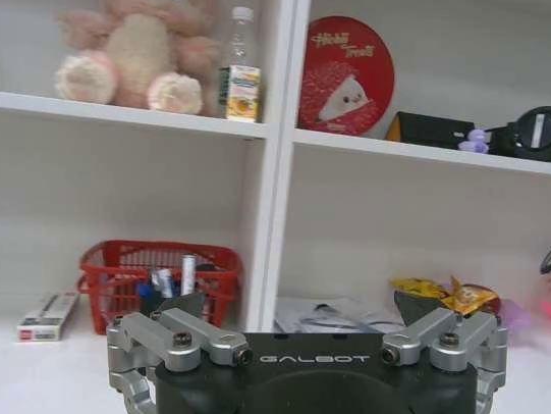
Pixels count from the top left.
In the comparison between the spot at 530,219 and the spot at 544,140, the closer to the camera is the spot at 544,140.
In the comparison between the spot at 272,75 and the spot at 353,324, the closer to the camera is the spot at 272,75.
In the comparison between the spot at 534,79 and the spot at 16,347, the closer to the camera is the spot at 16,347.
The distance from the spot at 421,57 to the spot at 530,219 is 18 inches.
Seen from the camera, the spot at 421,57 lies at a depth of 32 inches.
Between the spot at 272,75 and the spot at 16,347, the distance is 20 inches.
